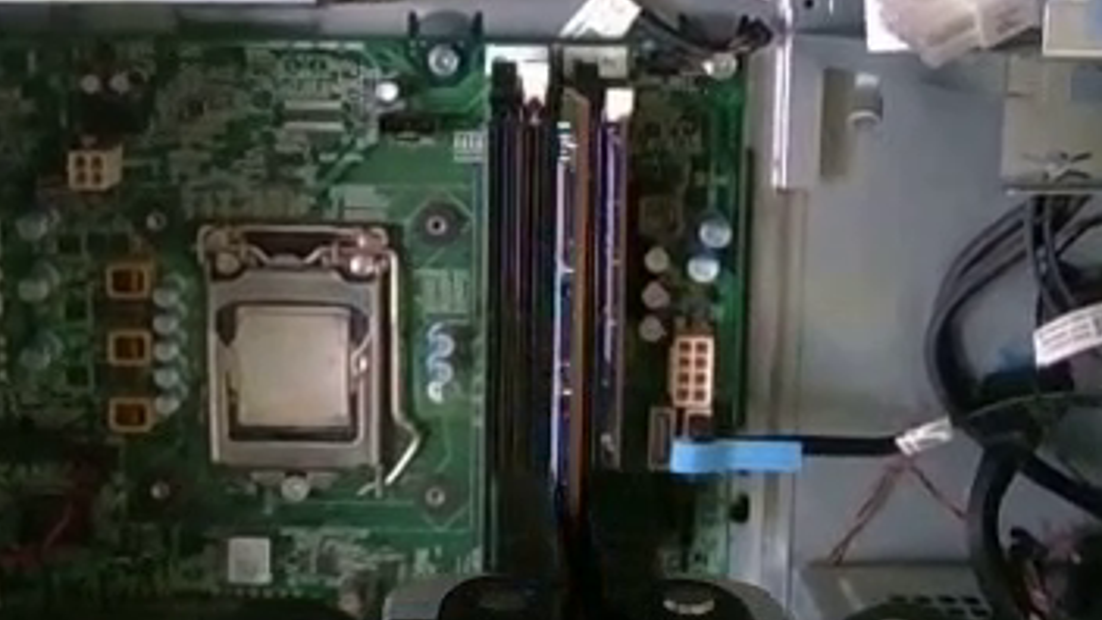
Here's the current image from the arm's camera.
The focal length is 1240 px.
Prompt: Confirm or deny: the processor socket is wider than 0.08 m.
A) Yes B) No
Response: B

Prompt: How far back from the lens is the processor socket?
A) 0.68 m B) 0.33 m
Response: B

